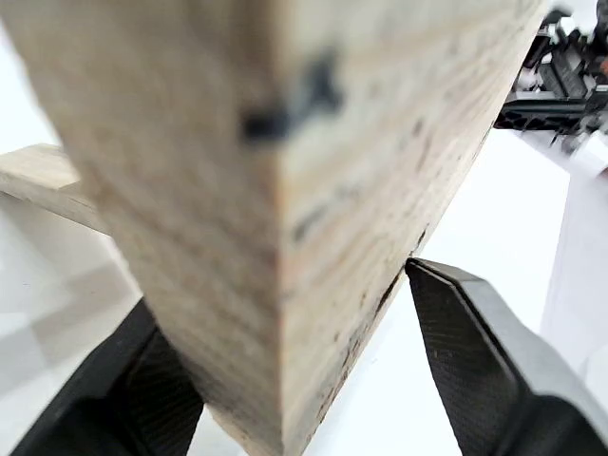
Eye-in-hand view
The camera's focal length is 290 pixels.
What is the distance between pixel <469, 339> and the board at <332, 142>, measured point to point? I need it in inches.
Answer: It's about 2.1 inches.
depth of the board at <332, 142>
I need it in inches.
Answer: Looks like 1.1 inches.
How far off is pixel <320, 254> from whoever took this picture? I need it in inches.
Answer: 1.4 inches or so.
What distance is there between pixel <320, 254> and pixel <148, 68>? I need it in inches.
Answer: About 1.0 inches apart.
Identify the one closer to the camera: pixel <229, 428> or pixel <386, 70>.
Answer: Pixel <386, 70>.
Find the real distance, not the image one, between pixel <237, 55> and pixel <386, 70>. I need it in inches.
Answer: Best guess: 0.7 inches.
